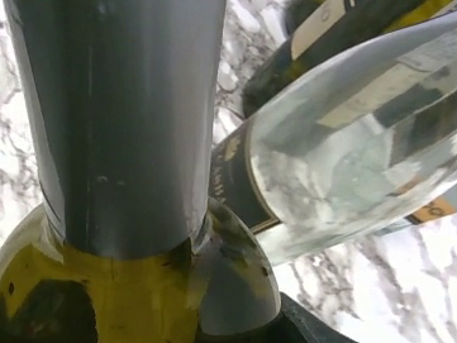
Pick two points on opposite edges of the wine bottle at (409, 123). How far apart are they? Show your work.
Actual size ≈ 6.7 cm
Edge pixels: (368, 42), (443, 191)
Size in pixels = √((443 - 368)² + (191 - 42)²) = 167 px
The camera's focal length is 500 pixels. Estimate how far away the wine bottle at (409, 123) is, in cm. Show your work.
Distance from the camera = focal length × actual size / size in pixels = 500 × 6.7 / 167 = 20.1 cm
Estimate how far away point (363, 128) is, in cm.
19.2
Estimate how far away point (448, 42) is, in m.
0.170
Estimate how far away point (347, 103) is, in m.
0.198
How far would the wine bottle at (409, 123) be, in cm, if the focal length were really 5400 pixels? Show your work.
Distance from the camera = focal length × actual size / size in pixels = 5400 × 6.7 / 167 = 216.6 cm
